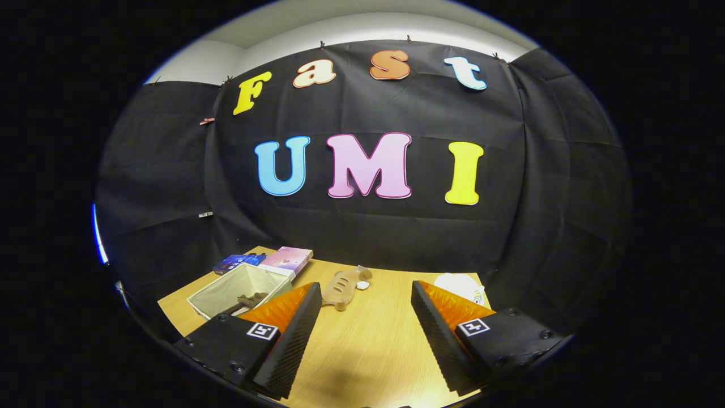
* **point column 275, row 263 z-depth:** 63 cm
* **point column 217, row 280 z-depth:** 37 cm
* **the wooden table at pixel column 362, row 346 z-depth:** 35 cm
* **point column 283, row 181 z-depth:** 84 cm
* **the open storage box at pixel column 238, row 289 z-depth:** 44 cm
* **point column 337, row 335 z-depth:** 39 cm
